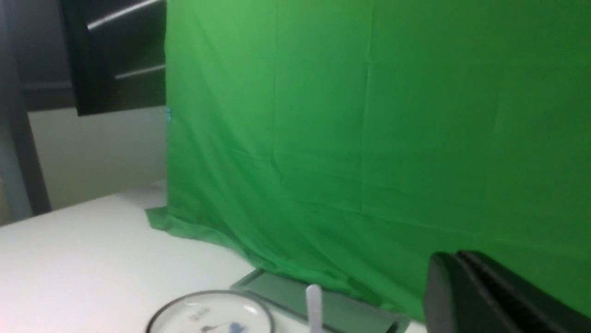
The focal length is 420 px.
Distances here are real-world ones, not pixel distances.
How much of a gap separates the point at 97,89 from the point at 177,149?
0.266 m

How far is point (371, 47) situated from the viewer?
0.656 m

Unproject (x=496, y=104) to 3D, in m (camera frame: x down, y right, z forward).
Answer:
(-0.095, 0.262, 0.573)

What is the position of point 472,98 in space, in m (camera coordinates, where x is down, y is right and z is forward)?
(-0.106, 0.235, 0.588)

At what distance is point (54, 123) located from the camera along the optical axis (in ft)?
5.144

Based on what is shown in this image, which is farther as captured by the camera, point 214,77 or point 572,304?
point 214,77

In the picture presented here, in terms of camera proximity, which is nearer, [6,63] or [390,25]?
[390,25]

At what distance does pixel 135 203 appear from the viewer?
3.621 feet

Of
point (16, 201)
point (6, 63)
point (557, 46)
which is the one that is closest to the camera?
point (557, 46)

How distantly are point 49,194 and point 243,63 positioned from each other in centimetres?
119.9

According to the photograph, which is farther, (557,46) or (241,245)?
(241,245)

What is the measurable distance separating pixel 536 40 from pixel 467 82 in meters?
0.095

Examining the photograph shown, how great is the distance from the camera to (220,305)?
0.696 meters

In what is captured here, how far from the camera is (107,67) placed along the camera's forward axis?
3.384 feet

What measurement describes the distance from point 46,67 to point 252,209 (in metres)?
1.103

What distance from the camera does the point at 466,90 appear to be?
1.940 ft

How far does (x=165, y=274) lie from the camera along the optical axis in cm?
80.0

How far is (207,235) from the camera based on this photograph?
0.922 metres

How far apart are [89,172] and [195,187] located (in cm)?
96.2

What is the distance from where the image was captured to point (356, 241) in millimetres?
736

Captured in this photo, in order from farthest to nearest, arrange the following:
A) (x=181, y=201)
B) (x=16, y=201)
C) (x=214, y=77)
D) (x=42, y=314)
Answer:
(x=16, y=201)
(x=181, y=201)
(x=214, y=77)
(x=42, y=314)

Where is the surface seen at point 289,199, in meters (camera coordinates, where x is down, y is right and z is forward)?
(0.049, -0.029, 0.806)

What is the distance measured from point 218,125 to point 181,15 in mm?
244
